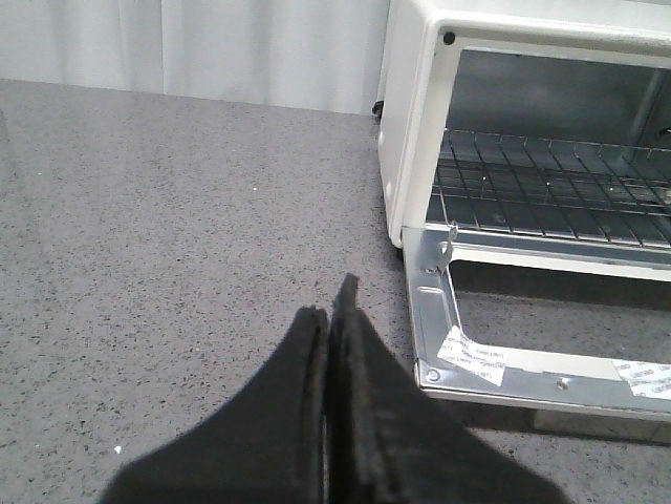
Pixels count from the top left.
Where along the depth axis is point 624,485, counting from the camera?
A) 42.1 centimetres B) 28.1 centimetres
B
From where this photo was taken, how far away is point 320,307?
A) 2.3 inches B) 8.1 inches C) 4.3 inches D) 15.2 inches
D
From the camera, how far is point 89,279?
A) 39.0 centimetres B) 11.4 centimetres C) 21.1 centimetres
A
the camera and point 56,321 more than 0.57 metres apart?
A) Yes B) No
B
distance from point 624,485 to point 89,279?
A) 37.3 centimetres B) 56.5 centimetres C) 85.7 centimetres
A
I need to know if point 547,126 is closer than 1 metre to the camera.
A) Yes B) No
A
